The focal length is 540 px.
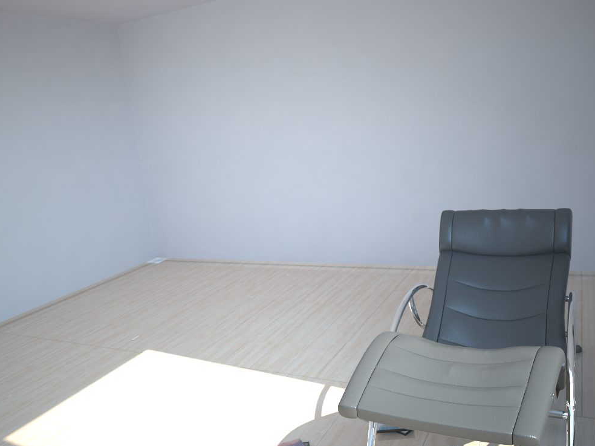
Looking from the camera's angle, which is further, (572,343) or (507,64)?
(507,64)

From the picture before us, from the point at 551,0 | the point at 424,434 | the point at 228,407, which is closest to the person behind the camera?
the point at 424,434

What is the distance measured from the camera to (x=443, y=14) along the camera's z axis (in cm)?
474

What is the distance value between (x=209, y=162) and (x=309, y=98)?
1494 mm

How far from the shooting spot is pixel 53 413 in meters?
3.35

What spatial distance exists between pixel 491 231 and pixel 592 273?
2.06 metres

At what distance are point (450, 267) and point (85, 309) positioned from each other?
376 cm

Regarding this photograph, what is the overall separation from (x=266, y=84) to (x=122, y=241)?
2.58 meters

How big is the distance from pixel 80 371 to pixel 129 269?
273 centimetres

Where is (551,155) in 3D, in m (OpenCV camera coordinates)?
(2.17, -0.58, 4.60)

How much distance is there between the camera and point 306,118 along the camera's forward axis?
5.57 m

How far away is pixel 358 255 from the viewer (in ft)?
18.6

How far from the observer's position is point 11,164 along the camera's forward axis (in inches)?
205

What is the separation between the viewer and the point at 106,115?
6.25m

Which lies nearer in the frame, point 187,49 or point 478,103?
point 478,103

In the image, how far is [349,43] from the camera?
17.0ft

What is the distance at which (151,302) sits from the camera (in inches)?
209

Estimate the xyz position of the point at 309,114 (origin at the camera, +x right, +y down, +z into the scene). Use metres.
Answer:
(0.12, -1.12, 5.54)

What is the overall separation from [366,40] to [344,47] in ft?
0.77

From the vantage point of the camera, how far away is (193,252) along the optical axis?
6678 mm

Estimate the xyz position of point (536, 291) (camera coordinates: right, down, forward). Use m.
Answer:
(1.27, 0.37, 2.86)

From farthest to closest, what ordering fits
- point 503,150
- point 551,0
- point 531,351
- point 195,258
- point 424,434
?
point 195,258, point 503,150, point 551,0, point 424,434, point 531,351

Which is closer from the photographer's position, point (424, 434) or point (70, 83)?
point (424, 434)
